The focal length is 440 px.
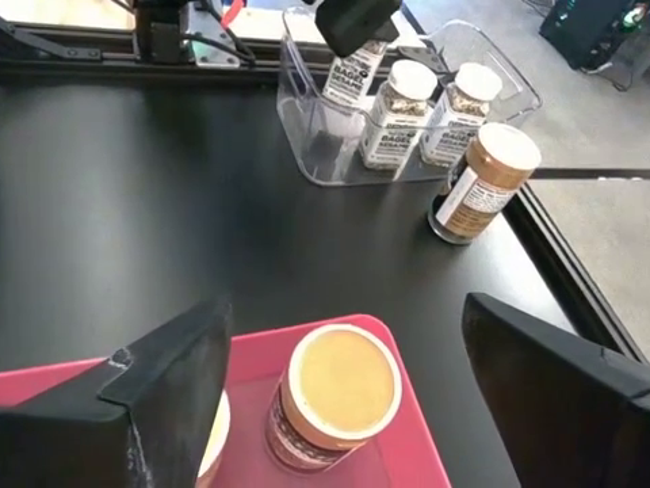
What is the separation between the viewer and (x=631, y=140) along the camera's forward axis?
2.50 m

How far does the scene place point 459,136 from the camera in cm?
45.9

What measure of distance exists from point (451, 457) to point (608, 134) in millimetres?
2730

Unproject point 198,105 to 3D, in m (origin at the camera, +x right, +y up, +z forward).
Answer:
(-0.141, 0.155, 0.488)

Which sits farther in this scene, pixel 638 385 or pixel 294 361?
pixel 294 361

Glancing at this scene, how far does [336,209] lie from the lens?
1.457ft

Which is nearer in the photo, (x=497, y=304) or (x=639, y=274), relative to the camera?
(x=497, y=304)

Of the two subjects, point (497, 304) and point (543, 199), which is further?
point (543, 199)

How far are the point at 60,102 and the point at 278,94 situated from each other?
0.23 m

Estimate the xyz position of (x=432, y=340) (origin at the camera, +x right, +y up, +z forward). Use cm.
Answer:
(9.2, -8.2, 37.9)

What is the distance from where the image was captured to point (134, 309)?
33.0cm

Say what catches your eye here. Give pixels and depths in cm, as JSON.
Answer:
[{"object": "white-lidded jars", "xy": [401, 99], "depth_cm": 42.3}]

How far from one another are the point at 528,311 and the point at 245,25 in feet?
1.61

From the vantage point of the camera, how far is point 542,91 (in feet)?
8.49

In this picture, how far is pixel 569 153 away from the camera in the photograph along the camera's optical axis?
2.25 meters

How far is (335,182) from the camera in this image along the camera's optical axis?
1.492 feet

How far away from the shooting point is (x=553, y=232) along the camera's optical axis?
1.571 feet

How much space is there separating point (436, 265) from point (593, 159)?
90.05 inches
